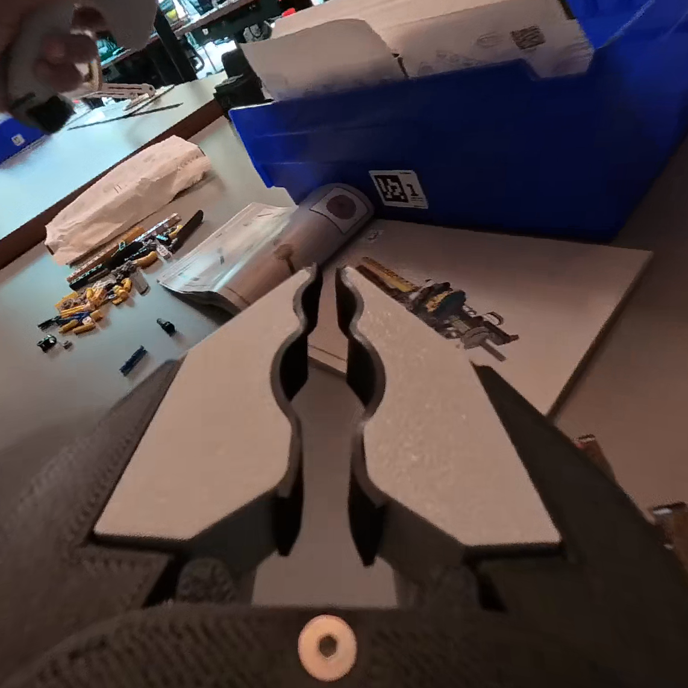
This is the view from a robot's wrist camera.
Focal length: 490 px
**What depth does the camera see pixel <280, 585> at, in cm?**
19.4

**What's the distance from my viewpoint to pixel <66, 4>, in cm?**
28.4

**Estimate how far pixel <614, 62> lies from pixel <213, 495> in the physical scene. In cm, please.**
21.6

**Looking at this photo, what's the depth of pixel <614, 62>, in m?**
0.187

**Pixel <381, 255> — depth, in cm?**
32.4

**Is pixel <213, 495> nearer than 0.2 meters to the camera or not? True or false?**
True.

